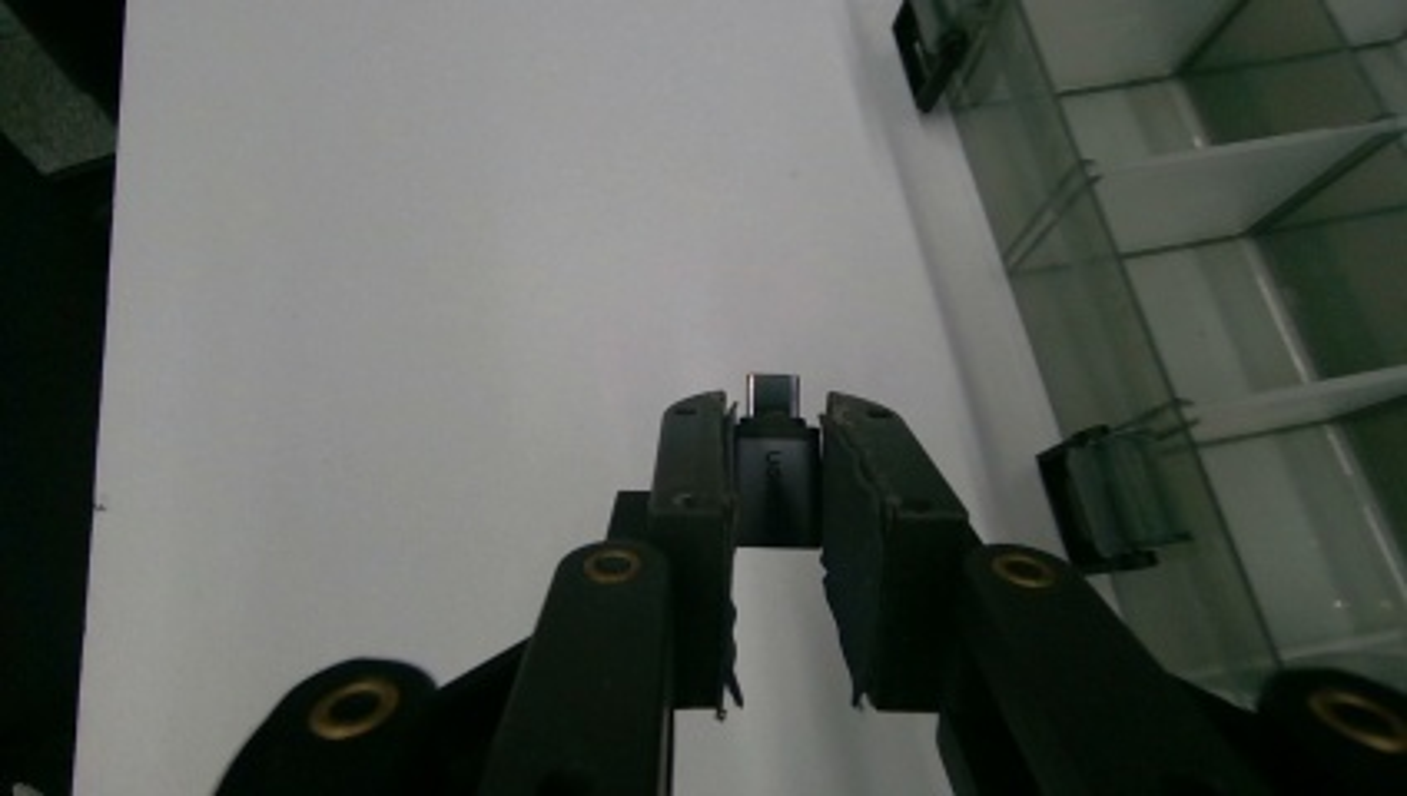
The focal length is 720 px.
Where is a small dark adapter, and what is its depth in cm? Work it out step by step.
Location: (774, 439)
Endpoints: (776, 376), (776, 545)
Size in pixels = 545 - 376 = 169 px
Actual size: about 2.2 cm
Depth = focal length * actual size / size in pixels = 720 * 2.2 / 169 = 9.4 cm
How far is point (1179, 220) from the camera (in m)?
0.162
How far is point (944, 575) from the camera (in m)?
0.071
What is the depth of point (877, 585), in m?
0.072
